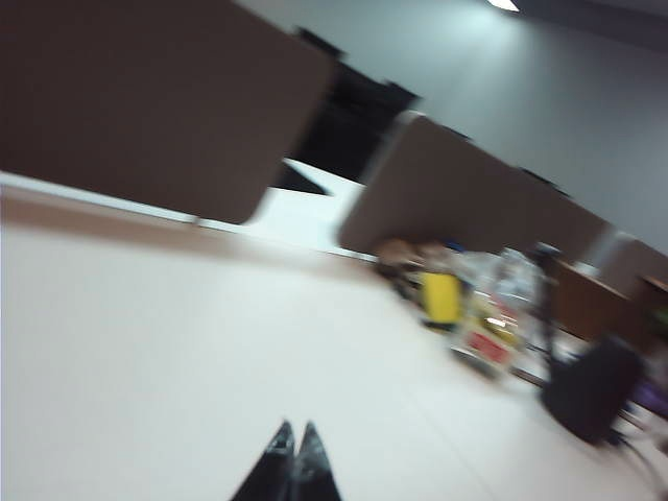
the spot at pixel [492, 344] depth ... 0.872 m
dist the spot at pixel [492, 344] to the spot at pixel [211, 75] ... 0.654 m
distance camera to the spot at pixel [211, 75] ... 0.676 m
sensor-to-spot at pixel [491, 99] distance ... 5.127 m
